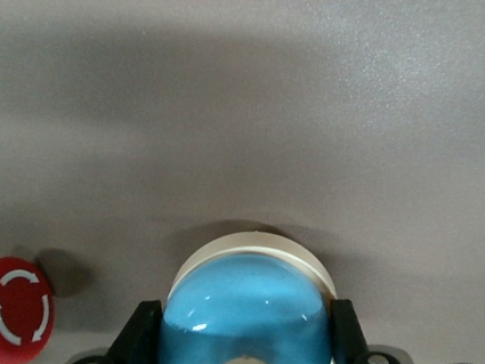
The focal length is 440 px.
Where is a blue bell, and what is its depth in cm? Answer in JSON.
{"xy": [244, 345], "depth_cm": 12.2}
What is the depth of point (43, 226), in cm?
16.8
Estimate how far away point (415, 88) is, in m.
0.16
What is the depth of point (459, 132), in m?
0.16
